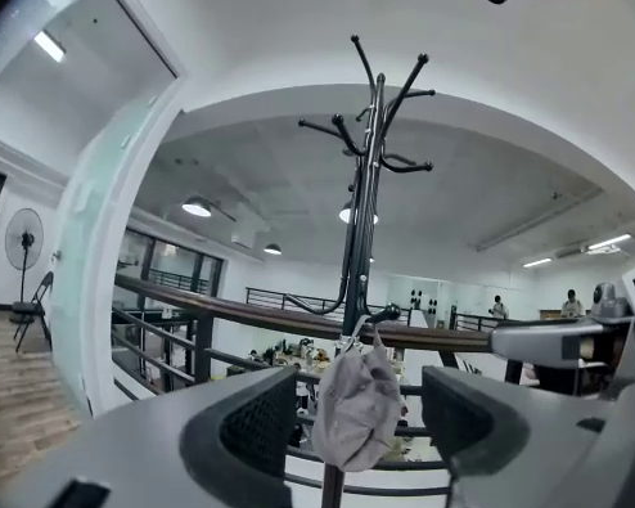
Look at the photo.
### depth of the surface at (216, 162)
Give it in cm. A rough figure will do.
Approx. 354cm

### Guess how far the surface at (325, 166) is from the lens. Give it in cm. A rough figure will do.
Approx. 328cm

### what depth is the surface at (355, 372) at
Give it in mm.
Approx. 246mm

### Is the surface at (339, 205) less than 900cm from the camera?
Yes

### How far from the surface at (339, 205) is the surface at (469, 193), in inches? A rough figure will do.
Approx. 111in

